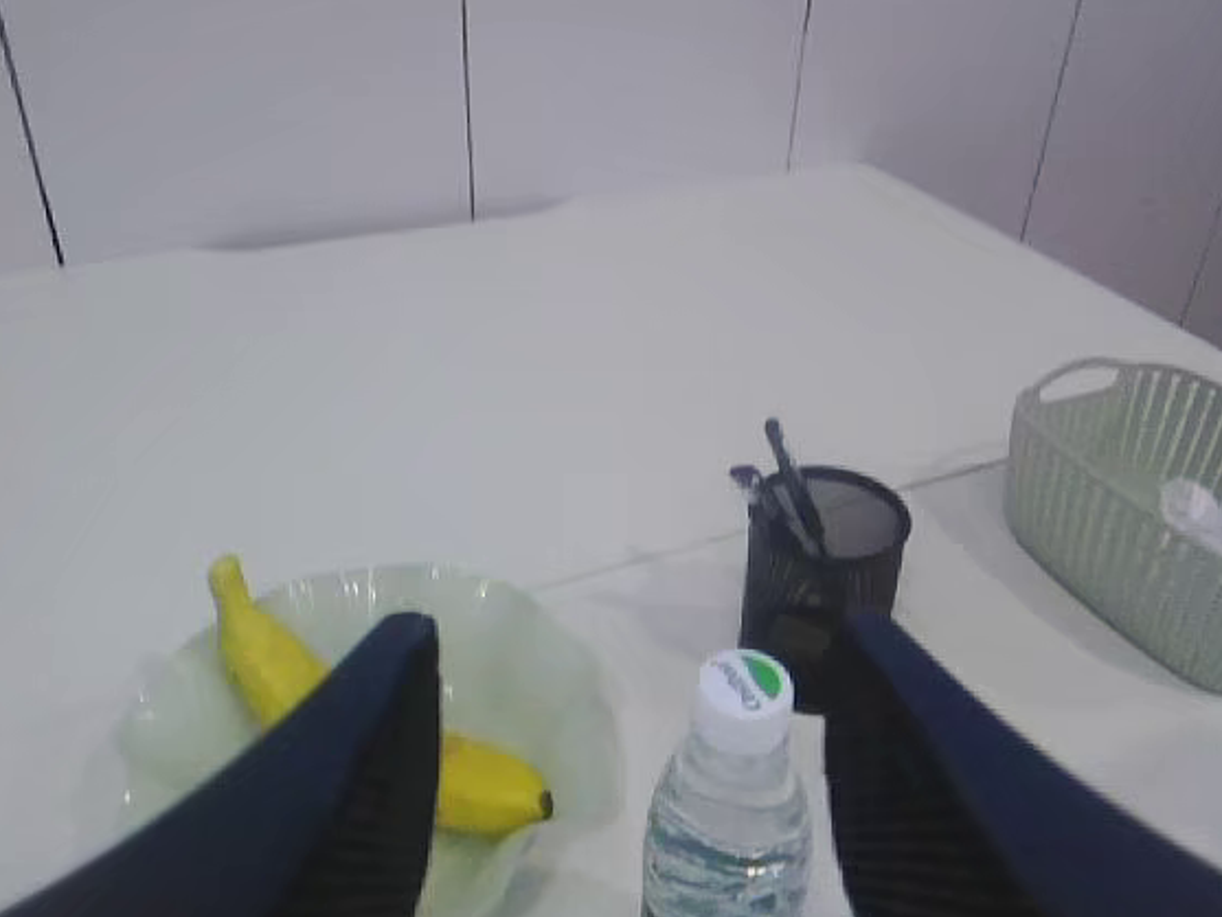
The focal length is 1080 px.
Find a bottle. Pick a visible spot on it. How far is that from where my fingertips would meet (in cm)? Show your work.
Where the fingertips would meet: pixel (635, 688), depth ≈ 12.0 cm
Bottle: pixel (727, 836), depth ≈ 35.6 cm
Ahead = object depth − fingertip depth = 35.6 − 12.0 = 23.6 cm
Right of the fingertips ≈ 3.4 cm
Down from the fingertips ≈ 11.0 cm
Total distance = √(ahead² + right² + down²) = √(23.6² + 3.4² + 11.0²) = 26.3 cm
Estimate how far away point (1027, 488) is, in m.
0.675
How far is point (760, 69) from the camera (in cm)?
121.8
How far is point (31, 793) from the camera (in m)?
0.521
